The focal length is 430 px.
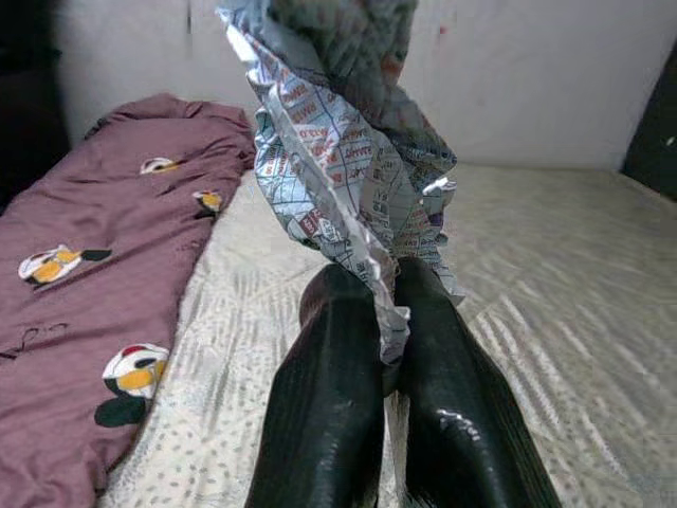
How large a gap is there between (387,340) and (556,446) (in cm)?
55.6

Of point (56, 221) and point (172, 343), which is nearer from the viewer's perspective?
point (172, 343)

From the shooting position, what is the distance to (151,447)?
0.472 meters

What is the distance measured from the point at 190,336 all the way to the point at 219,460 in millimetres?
210

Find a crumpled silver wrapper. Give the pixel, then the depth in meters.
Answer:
[345,147], 0.081 meters

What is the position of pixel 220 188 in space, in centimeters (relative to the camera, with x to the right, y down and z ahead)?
(-27.6, -14.8, 100.5)

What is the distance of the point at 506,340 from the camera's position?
66.7 cm

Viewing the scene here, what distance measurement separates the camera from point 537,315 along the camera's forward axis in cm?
72.8

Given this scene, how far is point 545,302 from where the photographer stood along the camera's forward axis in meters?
0.768

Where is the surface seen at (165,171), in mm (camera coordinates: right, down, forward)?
(-416, -193, 1033)

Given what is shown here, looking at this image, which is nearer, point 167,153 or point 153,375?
point 153,375

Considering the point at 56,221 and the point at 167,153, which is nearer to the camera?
the point at 56,221

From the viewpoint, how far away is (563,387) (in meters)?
0.593

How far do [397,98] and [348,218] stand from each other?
4.2 centimetres

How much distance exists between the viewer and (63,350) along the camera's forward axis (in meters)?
0.547

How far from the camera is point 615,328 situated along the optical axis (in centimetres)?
71.9

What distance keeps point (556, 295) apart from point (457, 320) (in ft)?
2.680

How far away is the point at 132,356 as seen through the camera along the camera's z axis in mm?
555
